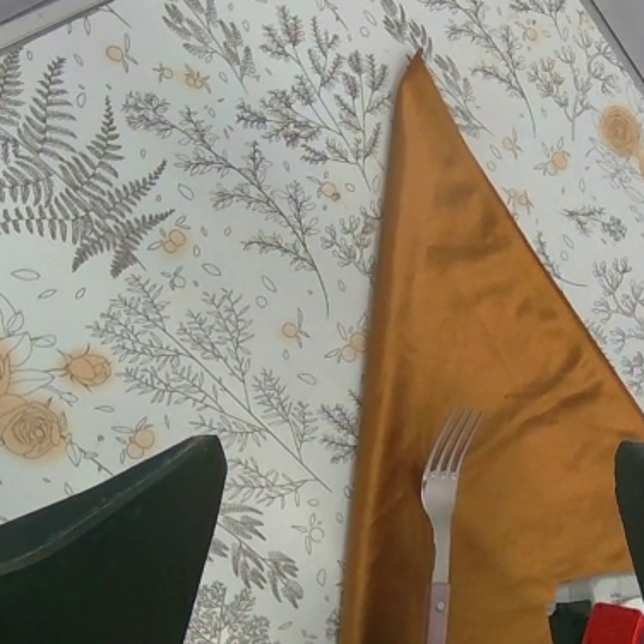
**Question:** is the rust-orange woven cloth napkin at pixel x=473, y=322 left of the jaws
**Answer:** No.

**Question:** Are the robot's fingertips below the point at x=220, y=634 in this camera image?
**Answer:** No.

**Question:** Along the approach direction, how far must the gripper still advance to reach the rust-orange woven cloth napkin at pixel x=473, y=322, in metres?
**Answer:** 0.221 metres.

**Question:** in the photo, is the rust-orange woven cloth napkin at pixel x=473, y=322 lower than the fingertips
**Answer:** No.

